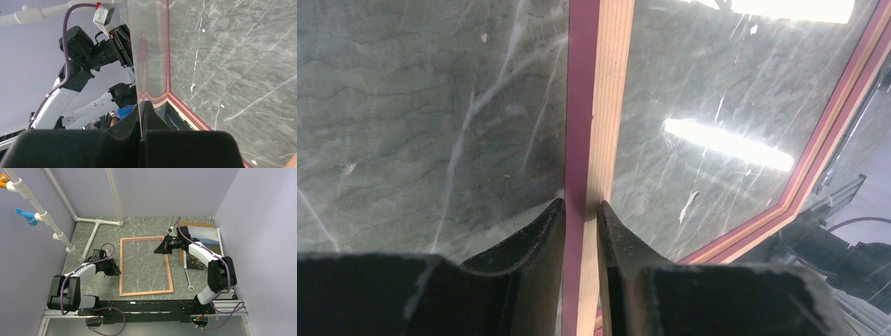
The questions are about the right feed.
lateral offset of the rail at [598, 104] from the gripper fingers? Reply in plain English. 0.8 centimetres to the right, approximately.
